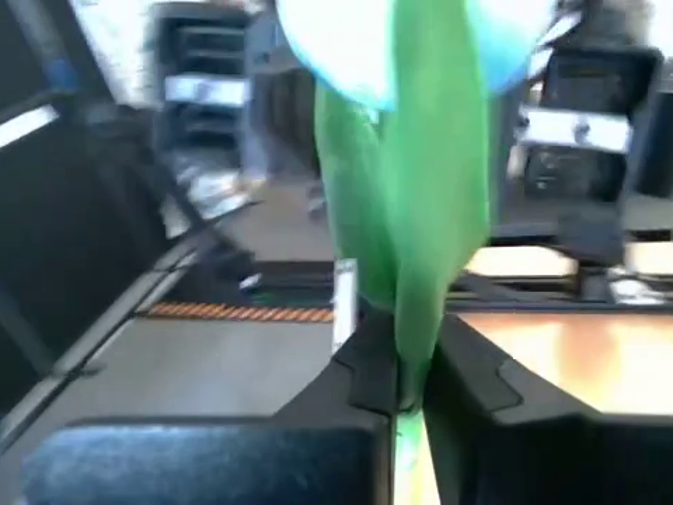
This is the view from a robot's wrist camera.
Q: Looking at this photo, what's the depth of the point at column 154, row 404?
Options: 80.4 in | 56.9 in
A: 80.4 in
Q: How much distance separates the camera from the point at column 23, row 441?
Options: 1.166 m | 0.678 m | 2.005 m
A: 2.005 m
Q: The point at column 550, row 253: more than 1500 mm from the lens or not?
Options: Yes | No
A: No
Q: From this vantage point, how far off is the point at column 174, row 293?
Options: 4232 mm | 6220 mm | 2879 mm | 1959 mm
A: 2879 mm
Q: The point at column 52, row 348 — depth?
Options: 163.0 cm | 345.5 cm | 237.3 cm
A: 237.3 cm
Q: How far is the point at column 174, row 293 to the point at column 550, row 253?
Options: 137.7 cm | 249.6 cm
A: 249.6 cm
